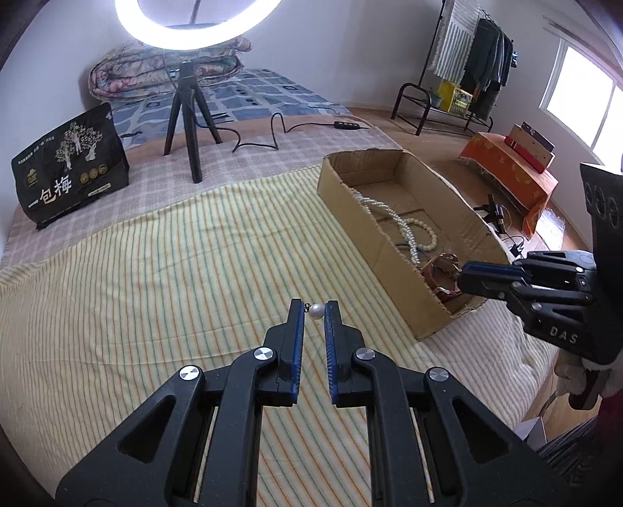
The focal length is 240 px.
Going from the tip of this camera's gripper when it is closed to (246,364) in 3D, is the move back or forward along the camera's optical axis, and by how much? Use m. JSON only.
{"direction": "back", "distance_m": 0.059}

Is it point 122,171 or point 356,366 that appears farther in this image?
point 122,171

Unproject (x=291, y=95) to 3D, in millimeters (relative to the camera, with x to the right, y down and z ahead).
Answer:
(-82, -581, 794)

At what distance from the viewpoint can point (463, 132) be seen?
2.166 m

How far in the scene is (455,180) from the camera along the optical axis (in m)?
1.220

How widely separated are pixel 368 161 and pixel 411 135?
61.61 inches

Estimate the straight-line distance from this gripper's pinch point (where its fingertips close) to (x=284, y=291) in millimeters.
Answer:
112

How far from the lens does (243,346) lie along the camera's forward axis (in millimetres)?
195

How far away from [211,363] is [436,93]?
90.92 inches

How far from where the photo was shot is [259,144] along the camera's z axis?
1.364 ft

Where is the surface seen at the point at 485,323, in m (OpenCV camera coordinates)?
(0.224, 0.101, 0.241)

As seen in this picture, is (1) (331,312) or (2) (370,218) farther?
(2) (370,218)

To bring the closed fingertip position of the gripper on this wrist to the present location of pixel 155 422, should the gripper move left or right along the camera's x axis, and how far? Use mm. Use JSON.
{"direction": "left", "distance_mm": 45}

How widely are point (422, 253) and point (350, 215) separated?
4.43 inches

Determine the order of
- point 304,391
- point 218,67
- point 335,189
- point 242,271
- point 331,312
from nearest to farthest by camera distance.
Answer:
point 331,312, point 304,391, point 242,271, point 335,189, point 218,67

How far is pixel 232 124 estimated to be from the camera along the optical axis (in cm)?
48.5

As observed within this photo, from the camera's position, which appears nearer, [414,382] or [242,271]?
[414,382]

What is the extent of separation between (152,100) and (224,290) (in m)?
0.946

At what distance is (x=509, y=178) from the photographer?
3.698 feet

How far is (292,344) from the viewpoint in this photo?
84mm

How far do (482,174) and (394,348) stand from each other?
5.578 feet

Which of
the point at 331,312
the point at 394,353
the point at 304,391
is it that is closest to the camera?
the point at 331,312

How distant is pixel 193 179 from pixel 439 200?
0.390 m

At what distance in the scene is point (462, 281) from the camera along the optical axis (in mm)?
154

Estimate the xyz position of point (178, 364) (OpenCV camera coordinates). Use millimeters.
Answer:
(-119, 105, 170)

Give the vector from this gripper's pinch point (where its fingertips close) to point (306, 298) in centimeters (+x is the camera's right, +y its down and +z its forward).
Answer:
(-0.6, 1.7, 10.5)

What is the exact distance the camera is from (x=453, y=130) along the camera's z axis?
2058 millimetres
